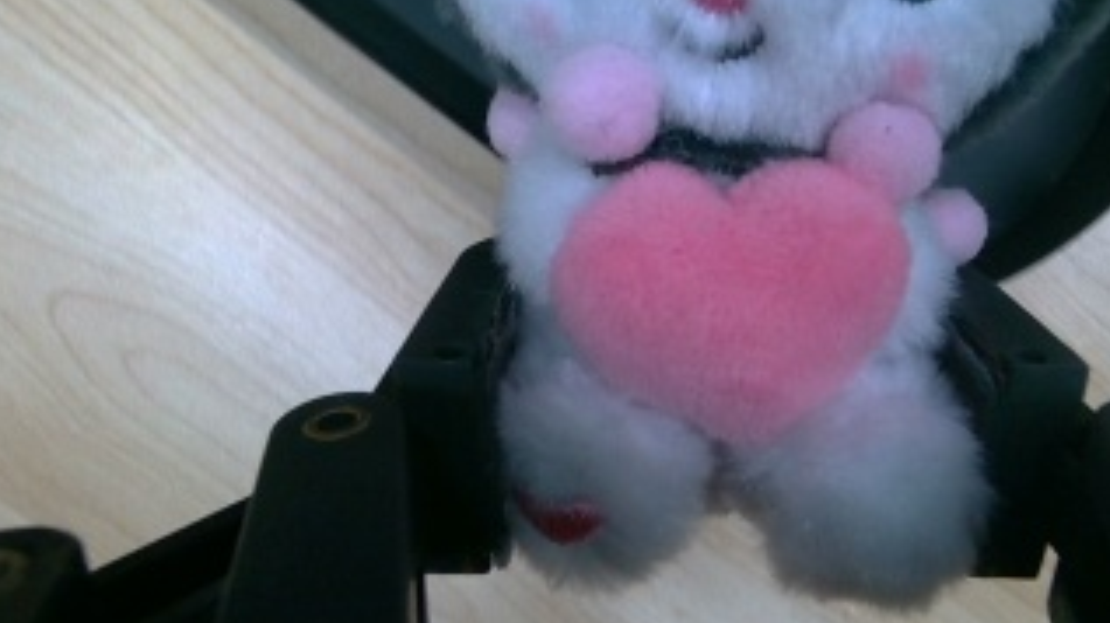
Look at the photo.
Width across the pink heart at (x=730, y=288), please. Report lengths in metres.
0.026
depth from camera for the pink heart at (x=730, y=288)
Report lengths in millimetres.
58
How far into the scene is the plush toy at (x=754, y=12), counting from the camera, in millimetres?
56
